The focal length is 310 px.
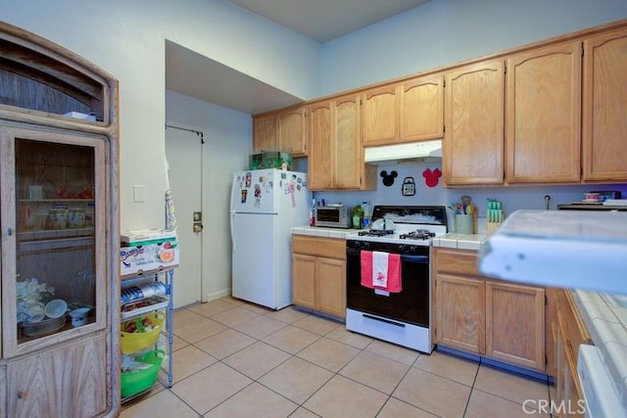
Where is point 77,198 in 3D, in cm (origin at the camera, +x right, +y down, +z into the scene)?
(-134, -6, 174)

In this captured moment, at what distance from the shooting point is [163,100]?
7.11 feet

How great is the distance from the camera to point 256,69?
288 cm

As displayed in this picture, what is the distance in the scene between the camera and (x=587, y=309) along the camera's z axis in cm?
89

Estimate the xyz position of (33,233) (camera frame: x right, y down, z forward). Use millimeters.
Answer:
(-1456, 128, 1600)

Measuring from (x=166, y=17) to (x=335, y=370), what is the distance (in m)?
2.84

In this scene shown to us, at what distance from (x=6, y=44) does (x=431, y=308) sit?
3.03 meters

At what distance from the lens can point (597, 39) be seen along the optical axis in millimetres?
2047

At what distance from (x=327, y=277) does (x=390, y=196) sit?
109 cm

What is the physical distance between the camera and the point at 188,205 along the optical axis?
344 centimetres

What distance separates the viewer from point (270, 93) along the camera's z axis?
3.25m

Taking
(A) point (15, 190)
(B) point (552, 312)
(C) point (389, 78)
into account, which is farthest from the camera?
(C) point (389, 78)

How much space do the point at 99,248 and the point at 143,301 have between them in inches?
19.1

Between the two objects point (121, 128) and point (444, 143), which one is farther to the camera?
point (444, 143)

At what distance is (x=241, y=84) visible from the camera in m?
3.00

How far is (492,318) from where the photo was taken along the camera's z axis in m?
2.20

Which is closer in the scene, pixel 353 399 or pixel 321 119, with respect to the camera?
pixel 353 399

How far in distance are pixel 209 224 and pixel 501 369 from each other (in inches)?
123

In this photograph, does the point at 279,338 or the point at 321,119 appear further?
the point at 321,119

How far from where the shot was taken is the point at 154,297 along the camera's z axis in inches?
78.7

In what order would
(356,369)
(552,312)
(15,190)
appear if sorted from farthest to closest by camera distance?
(356,369) > (552,312) > (15,190)

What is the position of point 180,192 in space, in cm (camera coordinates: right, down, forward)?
(-145, -18, 337)

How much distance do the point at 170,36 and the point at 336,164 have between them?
184 centimetres
